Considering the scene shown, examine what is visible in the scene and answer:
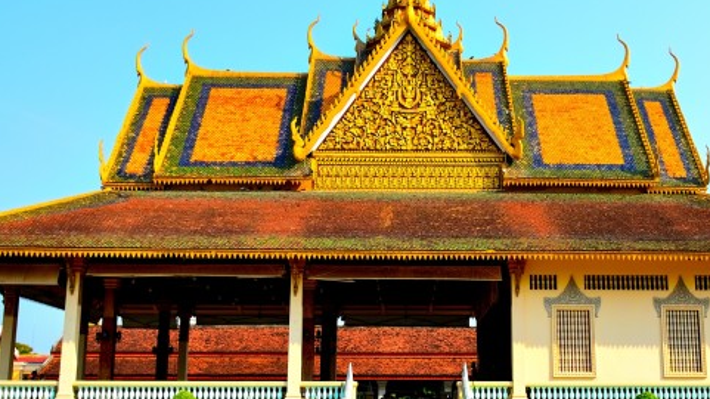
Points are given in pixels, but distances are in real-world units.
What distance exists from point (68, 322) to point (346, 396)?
5937 mm

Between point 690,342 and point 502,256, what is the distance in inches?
176

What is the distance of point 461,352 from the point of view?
33.4 metres

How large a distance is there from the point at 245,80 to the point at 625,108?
1037 centimetres

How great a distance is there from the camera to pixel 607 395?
20081mm

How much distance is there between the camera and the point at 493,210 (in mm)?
22357

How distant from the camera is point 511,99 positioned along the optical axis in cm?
2655

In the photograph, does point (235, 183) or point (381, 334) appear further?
point (381, 334)

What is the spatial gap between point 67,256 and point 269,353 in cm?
1303

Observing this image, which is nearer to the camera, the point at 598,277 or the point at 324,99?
the point at 598,277

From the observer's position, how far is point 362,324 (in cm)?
3337

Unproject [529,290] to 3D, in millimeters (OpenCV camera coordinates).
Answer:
(3654, 1905, 20971)

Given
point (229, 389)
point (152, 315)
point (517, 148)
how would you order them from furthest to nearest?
point (152, 315)
point (517, 148)
point (229, 389)

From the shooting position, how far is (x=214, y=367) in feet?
107

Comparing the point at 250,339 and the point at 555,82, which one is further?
the point at 250,339

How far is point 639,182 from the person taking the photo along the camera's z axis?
942 inches

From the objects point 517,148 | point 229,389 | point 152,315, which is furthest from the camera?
point 152,315

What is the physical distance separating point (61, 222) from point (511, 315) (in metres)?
9.66

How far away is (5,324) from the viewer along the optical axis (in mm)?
23147

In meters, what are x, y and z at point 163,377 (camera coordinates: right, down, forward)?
(-4.92, 4.56, 26.10)

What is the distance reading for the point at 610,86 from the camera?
27285mm

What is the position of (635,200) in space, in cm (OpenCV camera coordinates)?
(657, 2, 2330)

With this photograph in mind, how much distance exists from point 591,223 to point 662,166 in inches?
183
